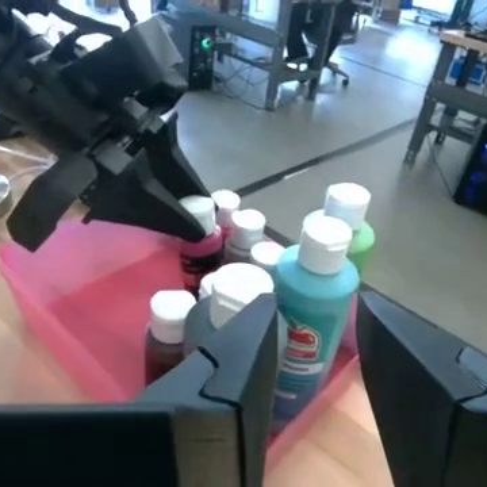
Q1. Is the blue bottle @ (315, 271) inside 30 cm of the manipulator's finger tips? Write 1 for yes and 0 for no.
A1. 1

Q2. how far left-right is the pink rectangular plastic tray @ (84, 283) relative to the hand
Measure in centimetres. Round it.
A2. Left 19 cm

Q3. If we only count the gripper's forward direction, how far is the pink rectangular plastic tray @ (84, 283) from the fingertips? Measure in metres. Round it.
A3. 0.26 m

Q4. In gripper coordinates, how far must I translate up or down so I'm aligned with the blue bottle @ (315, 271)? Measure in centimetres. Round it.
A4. Down 5 cm

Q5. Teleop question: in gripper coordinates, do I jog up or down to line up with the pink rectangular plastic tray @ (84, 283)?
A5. Down

